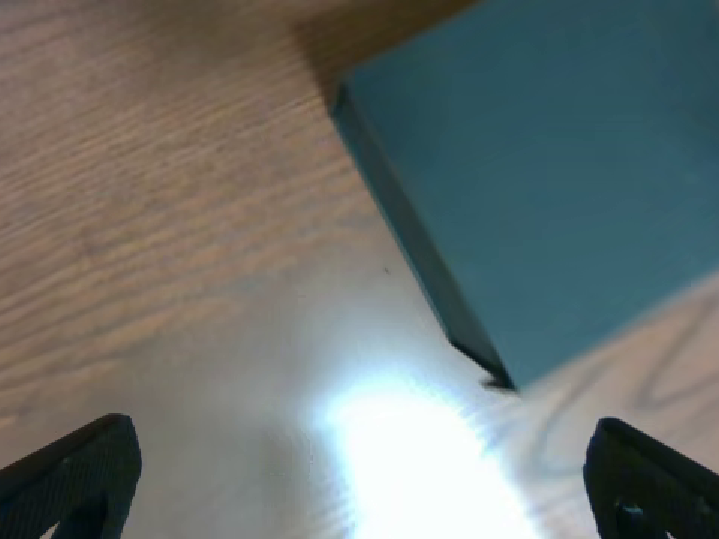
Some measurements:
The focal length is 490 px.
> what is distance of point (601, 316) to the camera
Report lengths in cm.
26.4 centimetres.
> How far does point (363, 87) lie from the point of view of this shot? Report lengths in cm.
23.8 centimetres.
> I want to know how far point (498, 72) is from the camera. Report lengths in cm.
24.6 centimetres.
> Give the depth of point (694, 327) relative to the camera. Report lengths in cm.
37.6 centimetres.
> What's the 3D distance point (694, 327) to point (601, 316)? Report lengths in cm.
17.2 centimetres.
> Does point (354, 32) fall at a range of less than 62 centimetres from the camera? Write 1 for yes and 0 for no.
1
